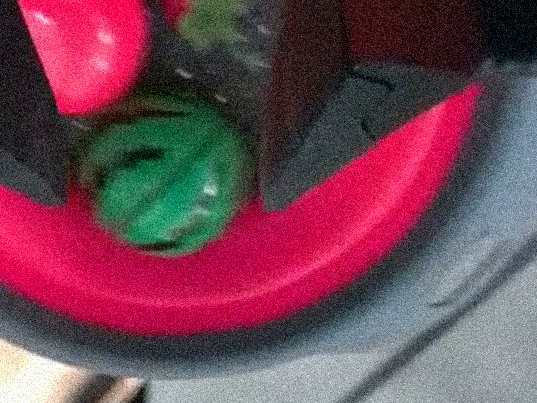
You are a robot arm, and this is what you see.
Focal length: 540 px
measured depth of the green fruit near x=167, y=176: 179 mm
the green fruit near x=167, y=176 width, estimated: 57 mm
